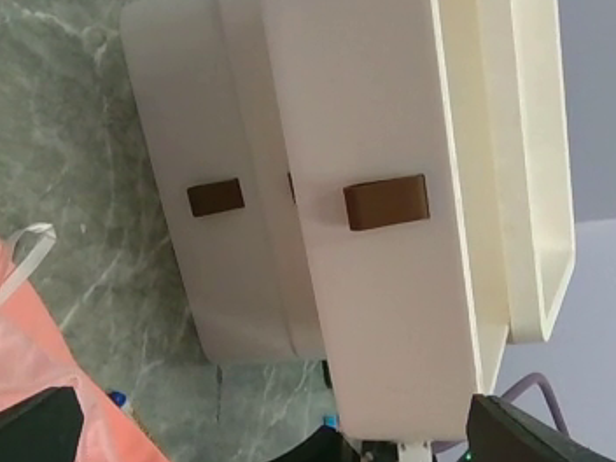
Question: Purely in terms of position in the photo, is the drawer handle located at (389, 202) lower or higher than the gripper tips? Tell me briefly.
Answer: In the photo, the drawer handle located at (389, 202) appears higher than the gripper tips.

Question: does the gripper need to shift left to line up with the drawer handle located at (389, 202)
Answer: nope

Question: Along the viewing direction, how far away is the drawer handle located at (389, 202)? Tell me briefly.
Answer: Roughly 30.9 cm.

